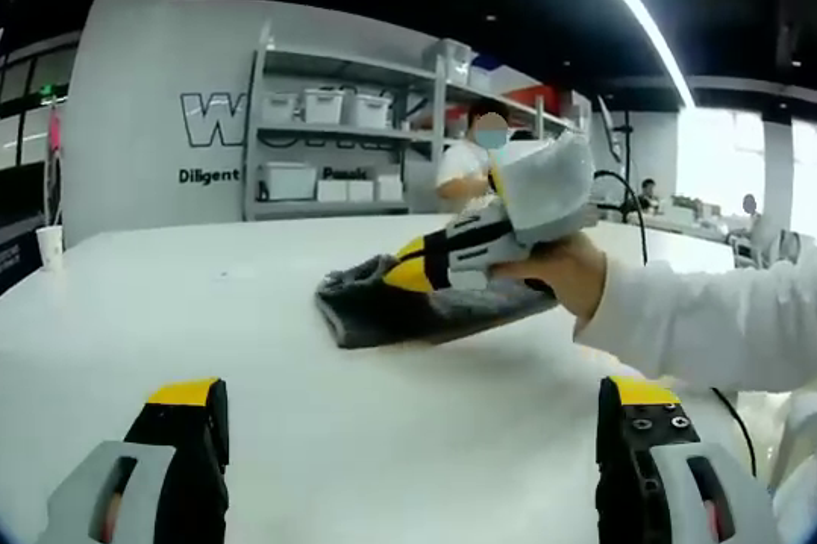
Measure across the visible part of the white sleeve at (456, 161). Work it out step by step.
Actual span ≈ 19.3 cm
Edges: (440, 167), (475, 156)
Span in pixels = √((475 − 440)² + (167 − 156)²) = 37 px
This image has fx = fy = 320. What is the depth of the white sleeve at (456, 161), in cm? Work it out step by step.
Distance = focal length × actual span / span in pixels = 320 × 19.3 / 37 = 166.9 cm
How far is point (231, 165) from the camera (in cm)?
231.6
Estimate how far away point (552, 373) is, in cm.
24.6
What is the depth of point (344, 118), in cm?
237.7
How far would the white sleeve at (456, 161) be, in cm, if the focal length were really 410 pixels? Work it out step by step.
Distance = focal length × actual span / span in pixels = 410 × 19.3 / 37 = 213.9 cm
